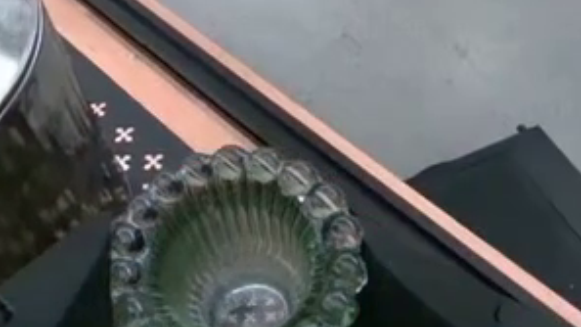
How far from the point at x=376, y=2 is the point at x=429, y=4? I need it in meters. 0.12
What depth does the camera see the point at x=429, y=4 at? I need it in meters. 1.55
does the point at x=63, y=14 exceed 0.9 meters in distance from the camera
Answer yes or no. no
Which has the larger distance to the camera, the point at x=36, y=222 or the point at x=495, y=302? point at x=36, y=222
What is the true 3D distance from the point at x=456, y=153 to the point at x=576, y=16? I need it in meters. 0.46
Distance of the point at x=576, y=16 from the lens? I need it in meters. 1.52
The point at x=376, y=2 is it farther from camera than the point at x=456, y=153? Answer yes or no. yes
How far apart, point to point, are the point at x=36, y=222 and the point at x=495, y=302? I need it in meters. 0.10
